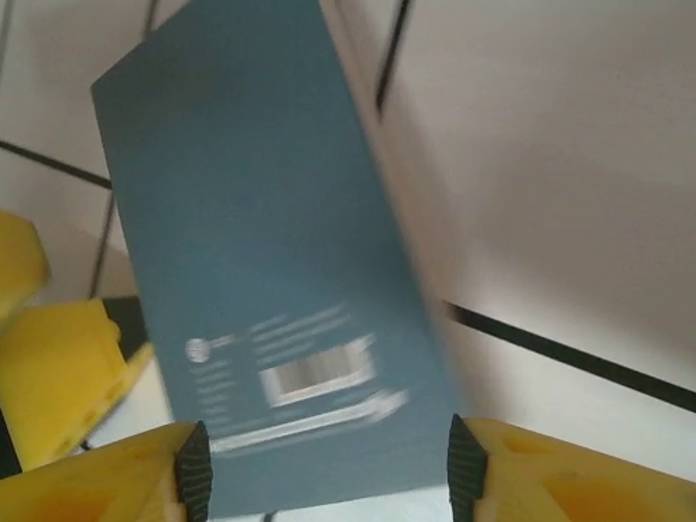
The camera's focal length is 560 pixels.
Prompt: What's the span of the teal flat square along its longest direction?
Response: 14.7 centimeters.

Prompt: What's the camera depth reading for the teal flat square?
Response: 14.8 centimeters.

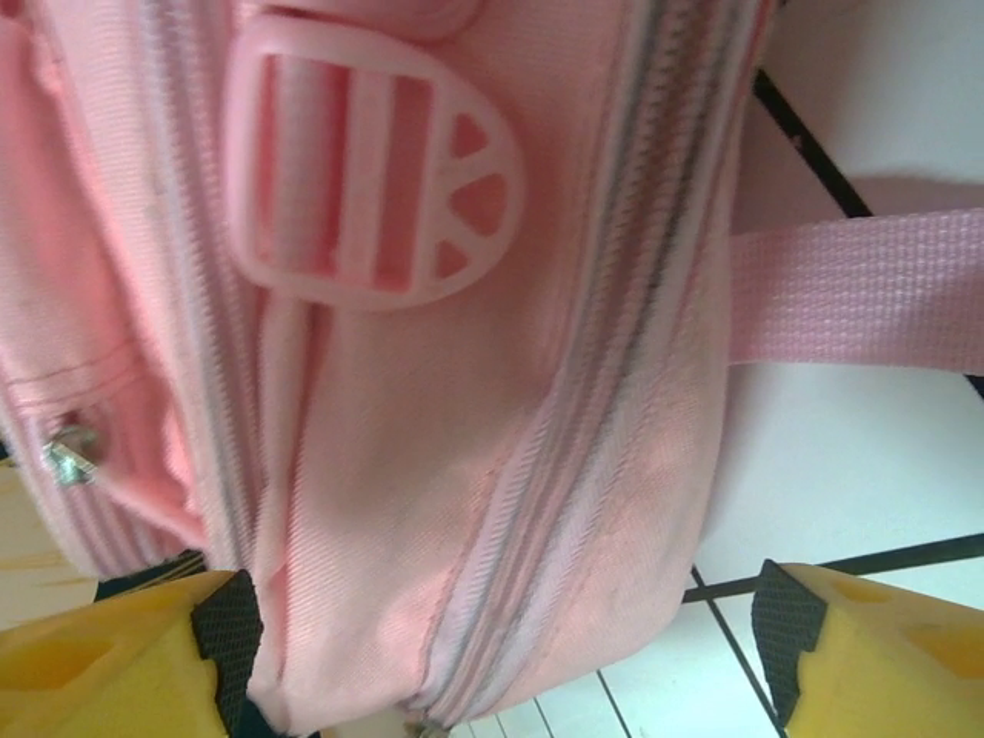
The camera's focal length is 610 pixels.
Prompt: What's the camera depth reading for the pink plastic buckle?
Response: 8.0 centimeters.

